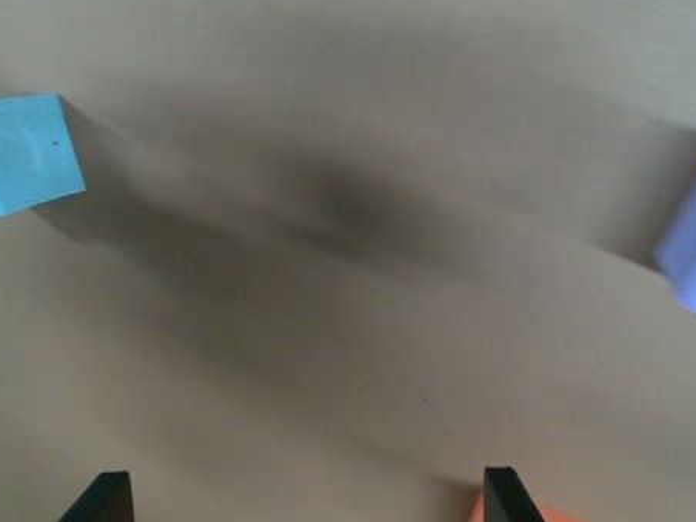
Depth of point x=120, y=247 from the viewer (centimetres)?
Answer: 37.7 cm.
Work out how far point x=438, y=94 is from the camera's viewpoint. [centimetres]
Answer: 28.2 cm.
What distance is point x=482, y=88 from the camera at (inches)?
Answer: 10.8 in.
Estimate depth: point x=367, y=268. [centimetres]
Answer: 32.4 cm.
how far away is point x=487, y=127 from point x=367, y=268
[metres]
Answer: 0.097 m.
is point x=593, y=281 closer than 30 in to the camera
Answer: Yes.
